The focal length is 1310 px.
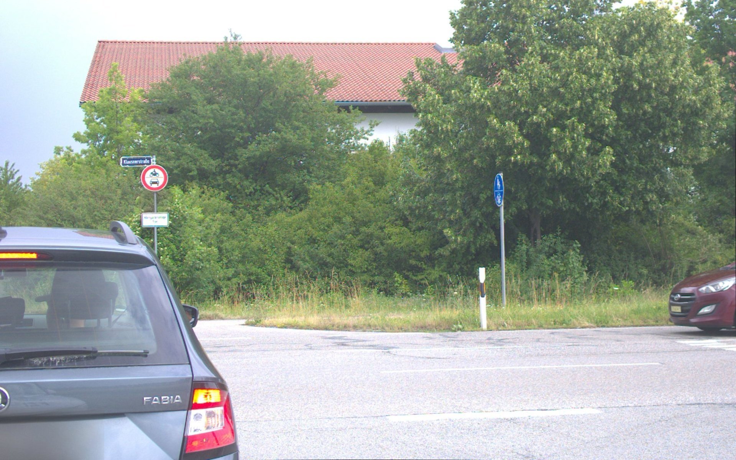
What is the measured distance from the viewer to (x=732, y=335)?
1905 centimetres

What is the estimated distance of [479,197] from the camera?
30494 mm

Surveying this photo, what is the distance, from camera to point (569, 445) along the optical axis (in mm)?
8738

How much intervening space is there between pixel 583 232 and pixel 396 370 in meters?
20.9

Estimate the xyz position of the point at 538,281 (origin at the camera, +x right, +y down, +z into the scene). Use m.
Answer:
(3.88, 1.25, 29.61)

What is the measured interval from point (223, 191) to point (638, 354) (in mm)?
20407

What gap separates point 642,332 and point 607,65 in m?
9.97

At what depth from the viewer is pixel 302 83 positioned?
37742 millimetres

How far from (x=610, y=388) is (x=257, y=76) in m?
24.4

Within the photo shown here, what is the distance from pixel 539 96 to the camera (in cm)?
2861

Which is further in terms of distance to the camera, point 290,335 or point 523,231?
point 523,231

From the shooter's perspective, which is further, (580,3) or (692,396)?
(580,3)

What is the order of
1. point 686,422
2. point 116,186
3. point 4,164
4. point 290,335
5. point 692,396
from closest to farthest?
point 686,422, point 692,396, point 290,335, point 116,186, point 4,164

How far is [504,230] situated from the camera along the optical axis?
30.5 metres

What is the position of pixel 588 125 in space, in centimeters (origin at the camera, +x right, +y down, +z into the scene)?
(479, -214, 2819)

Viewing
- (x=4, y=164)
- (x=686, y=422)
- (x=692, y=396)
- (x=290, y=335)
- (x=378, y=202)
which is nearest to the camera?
(x=686, y=422)

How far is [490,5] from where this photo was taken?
1233 inches

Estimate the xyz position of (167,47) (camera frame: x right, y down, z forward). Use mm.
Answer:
(-8496, -7552, 56244)

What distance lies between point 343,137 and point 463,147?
31.1 ft

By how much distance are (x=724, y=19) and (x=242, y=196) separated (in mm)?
14699

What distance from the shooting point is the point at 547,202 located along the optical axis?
29.9 meters

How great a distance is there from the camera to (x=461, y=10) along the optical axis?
106 feet

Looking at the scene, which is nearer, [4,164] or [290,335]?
[290,335]
